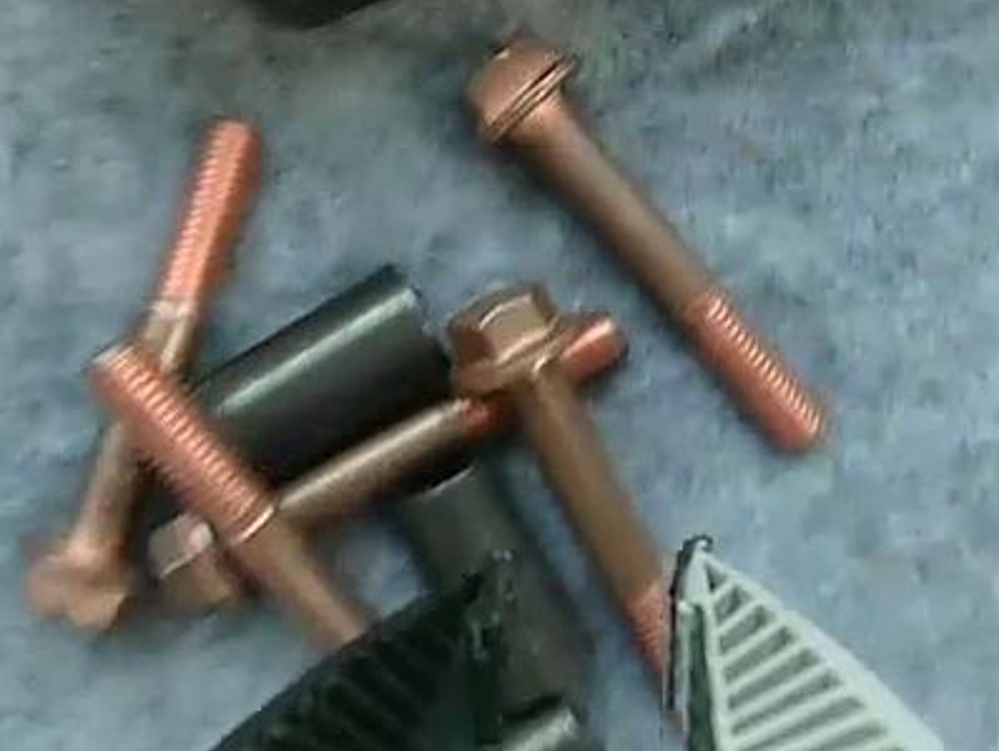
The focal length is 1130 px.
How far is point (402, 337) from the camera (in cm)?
16.5
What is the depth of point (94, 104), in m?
0.173
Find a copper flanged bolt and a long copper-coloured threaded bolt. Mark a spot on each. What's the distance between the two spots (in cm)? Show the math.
Copper flanged bolt: at (510, 340), depth ≈ 16.2 cm
Long copper-coloured threaded bolt: at (523, 109), depth ≈ 16.8 cm
Difference in the image plane ≈ 3.5 cm
Depth difference = 16.8 - 16.2 = 0.6 cm
Total distance = sqrt(difference in the image plane^2 + depth difference^2) = sqrt(3.5^2 + 0.6^2) = 3.6 cm
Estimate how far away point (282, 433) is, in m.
0.165
